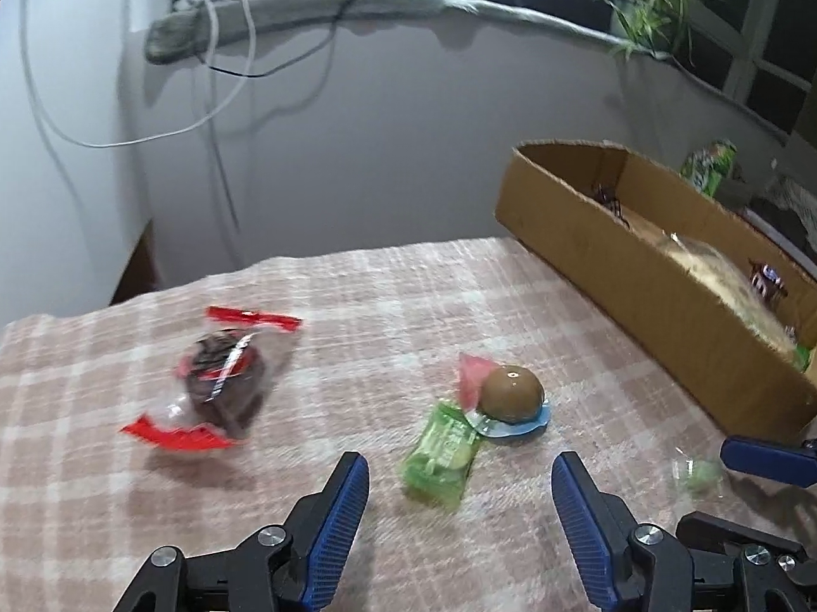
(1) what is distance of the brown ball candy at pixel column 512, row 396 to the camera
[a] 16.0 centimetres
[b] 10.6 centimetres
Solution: a
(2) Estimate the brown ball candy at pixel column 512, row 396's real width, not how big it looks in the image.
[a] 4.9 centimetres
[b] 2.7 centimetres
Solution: b
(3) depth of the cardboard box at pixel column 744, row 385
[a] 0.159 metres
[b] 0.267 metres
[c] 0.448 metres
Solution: a
